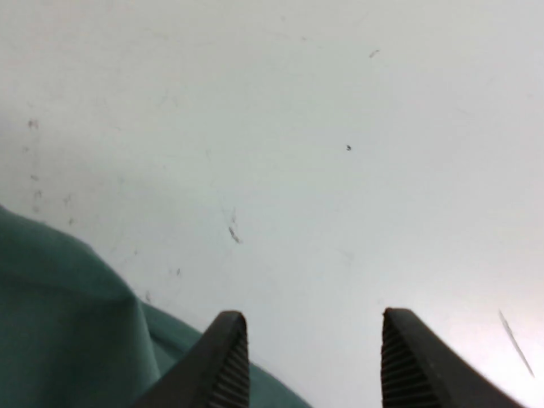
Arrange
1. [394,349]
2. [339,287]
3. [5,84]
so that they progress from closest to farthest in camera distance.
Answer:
[394,349] < [5,84] < [339,287]

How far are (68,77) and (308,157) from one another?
0.11 m

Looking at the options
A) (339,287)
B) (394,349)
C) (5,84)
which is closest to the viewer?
(394,349)

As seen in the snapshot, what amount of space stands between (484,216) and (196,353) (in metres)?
0.22

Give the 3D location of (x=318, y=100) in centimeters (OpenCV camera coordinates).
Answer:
(2.3, -5.1, 25.2)

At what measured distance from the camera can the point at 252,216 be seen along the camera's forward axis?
242mm

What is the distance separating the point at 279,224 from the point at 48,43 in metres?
0.13

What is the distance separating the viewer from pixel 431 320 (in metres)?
0.26

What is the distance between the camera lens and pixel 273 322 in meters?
0.24

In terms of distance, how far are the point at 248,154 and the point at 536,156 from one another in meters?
0.16

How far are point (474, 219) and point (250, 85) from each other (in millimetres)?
135

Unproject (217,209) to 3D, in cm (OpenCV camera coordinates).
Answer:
(-2.5, 0.3, 23.9)

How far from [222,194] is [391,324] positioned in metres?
0.15

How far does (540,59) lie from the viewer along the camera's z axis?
11.16 inches

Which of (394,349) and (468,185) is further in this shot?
(468,185)

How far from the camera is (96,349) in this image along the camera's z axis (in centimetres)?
21.8

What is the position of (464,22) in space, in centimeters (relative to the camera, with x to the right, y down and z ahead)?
(10.3, -9.7, 27.3)

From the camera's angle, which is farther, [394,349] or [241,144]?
[241,144]

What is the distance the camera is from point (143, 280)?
0.755ft

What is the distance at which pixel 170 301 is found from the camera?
0.762 feet

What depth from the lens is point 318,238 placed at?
24.8cm

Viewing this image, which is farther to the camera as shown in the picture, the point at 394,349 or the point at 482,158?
the point at 482,158

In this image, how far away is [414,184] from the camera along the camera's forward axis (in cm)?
26.1
